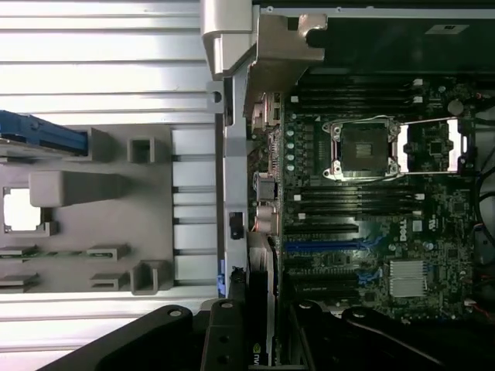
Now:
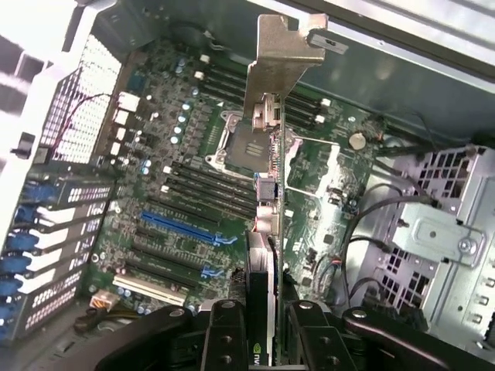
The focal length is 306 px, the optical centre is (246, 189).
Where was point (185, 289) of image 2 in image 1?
[345, 300]
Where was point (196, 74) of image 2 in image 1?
[292, 99]
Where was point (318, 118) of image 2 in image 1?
[416, 99]
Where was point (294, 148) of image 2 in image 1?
[402, 135]
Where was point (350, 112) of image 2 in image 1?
[438, 82]
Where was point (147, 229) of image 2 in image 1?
[292, 258]
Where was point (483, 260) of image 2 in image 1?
out of view
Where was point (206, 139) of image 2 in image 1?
[317, 156]
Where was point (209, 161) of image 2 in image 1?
[327, 176]
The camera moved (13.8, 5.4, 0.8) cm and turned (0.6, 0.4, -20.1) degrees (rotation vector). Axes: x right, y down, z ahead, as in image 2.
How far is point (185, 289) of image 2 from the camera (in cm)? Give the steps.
Match in image 1: (345, 300)
Lens distortion: small
Corrected for the turn = (345, 300) rotated by (-0.6, -0.4, 20.1) degrees = (298, 330)
Disparity in x = 298 - 185 = 113 px
Pixels from centre = 298 - 246 = 52 px
Depth = (focal length × move right - pixels from centre × move ahead) / disparity = (306 × 13.8 - 52 × 0.8) / 113 = (4222.8 - 41.6) / 113 = 4181.2 / 113 = 37.0 cm
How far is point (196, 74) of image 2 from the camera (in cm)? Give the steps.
Match in image 1: (292, 99)
Lens distortion: small
Corrected for the turn = (292, 99) rotated by (-0.6, -0.4, 20.1) degrees = (317, 123)
Disparity in x = 317 - 196 = 121 px
Pixels from centre = 317 - 246 = 71 px
Depth = (focal length × move right - pixels from centre × move ahead) / disparity = (306 × 13.8 - 71 × 0.8) / 121 = (4222.8 - 56.8) / 121 = 4166 / 121 = 34.4 cm
